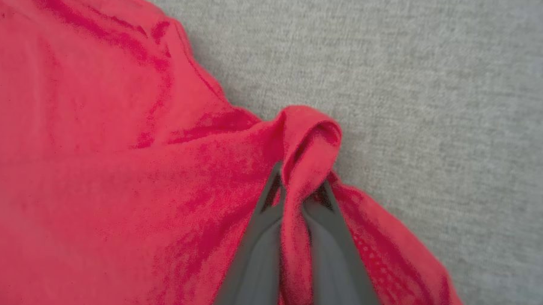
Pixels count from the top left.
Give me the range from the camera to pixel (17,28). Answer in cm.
15.7 centimetres
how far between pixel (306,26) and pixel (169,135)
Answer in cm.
6.7 centimetres
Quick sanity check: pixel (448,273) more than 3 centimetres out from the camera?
yes
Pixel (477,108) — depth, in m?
0.089 metres
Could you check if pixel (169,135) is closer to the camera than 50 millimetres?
no
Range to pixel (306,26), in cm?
11.3 centimetres
